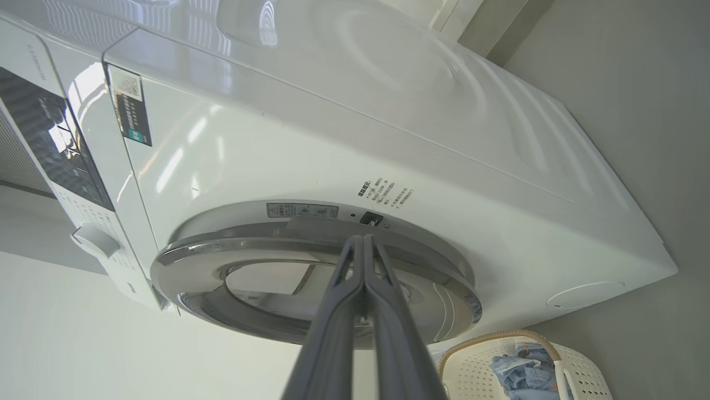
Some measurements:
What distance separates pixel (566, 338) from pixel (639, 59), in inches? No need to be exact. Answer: 21 inches
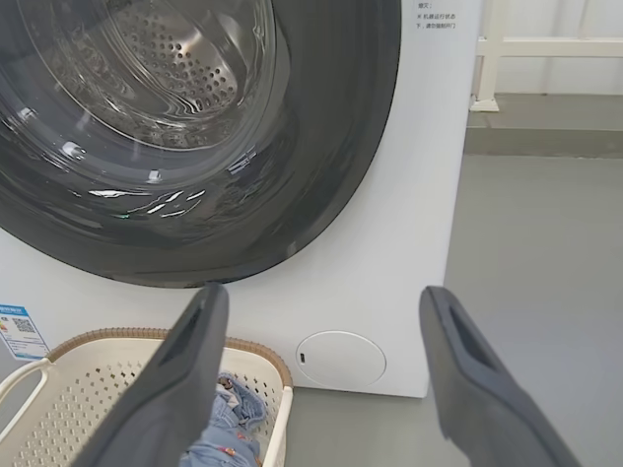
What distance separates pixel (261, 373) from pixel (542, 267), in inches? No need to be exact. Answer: 20 inches
